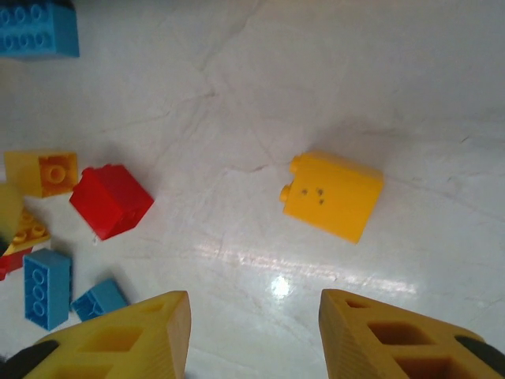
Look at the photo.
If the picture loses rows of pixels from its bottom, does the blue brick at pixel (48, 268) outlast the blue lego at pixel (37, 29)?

no

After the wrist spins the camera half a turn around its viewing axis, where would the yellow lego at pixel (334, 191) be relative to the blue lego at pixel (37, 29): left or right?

left

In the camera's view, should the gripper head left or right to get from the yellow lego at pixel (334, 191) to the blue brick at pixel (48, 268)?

left

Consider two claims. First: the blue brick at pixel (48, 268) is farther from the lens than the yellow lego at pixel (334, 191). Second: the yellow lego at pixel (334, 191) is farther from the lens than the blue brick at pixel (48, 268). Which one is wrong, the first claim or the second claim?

the second claim

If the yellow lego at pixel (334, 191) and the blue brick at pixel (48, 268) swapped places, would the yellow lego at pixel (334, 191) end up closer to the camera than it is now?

no

